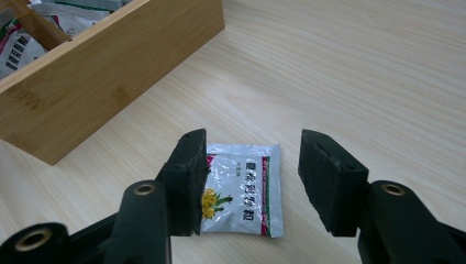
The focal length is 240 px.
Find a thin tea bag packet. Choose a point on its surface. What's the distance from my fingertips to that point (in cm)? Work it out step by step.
Where the fingertips would meet: pixel (251, 145), depth ~ 11.2 cm
Thin tea bag packet: pixel (242, 198), depth ~ 16.5 cm
Forward = object depth - fingertip depth = 16.5 - 11.2 = 5.3 cm
Right of the fingertips ~ -0.2 cm
Down from the fingertips ~ 4.0 cm
Straight-line distance = sqrt(forward**2 + right**2 + down**2) = sqrt(5.3**2 + (-0.2)**2 + 4.0**2) = 6.6 cm
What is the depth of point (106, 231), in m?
0.06
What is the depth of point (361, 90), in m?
0.22
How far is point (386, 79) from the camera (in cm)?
22.2
